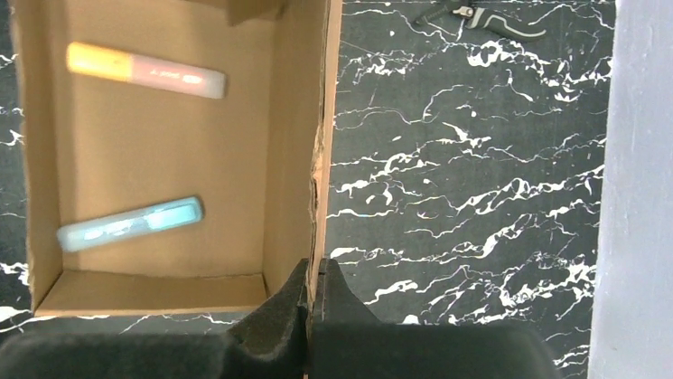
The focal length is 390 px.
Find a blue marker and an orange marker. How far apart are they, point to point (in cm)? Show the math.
Blue marker: pixel (88, 234), depth ≈ 33.6 cm
Orange marker: pixel (93, 61), depth ≈ 31.2 cm
Difference across the image ≈ 14.2 cm
Depth difference = 33.6 − 31.2 = 2.4 cm
Distance = √(difference across the image² + depth difference²) = √(14.2² + 2.4²) = 14.4 cm
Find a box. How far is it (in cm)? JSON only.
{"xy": [133, 146], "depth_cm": 34.2}
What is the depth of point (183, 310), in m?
0.349
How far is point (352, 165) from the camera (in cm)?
40.5
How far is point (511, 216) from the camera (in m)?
0.478
